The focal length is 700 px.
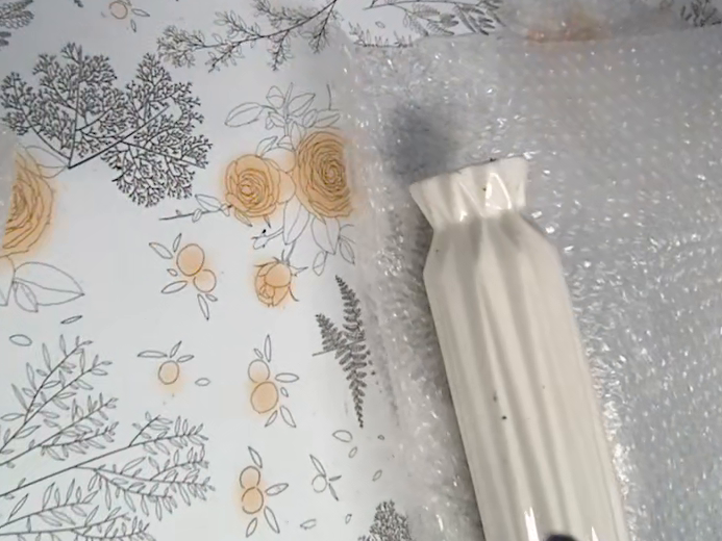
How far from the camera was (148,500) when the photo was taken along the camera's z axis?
262 mm

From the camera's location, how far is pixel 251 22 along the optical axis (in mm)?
310

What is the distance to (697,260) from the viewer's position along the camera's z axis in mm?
469

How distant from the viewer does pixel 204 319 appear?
28.2 cm

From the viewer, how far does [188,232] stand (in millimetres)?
281

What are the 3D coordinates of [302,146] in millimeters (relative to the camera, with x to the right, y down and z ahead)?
(-28, -54, 319)

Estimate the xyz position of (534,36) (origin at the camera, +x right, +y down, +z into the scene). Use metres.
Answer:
(0.099, -0.131, 0.421)

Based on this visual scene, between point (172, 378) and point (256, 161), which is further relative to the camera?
point (256, 161)

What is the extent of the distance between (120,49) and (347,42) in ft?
0.387

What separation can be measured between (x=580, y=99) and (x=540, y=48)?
38 mm

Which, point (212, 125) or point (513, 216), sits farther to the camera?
point (513, 216)

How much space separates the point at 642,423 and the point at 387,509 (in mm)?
174

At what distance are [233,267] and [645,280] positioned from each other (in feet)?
0.873

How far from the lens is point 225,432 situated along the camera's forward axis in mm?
283

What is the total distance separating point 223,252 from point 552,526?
0.569 ft

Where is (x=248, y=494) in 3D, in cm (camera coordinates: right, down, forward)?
(-4.7, 8.1, 28.7)

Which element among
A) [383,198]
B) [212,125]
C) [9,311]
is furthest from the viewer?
[383,198]

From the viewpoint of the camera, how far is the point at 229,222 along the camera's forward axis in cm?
29.3

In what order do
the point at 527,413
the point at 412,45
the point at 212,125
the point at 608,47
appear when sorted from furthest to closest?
the point at 608,47 → the point at 412,45 → the point at 527,413 → the point at 212,125

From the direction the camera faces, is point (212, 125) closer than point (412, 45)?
Yes

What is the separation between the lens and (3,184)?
0.634 ft

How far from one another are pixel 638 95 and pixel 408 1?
168mm

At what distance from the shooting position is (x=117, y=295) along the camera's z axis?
262mm
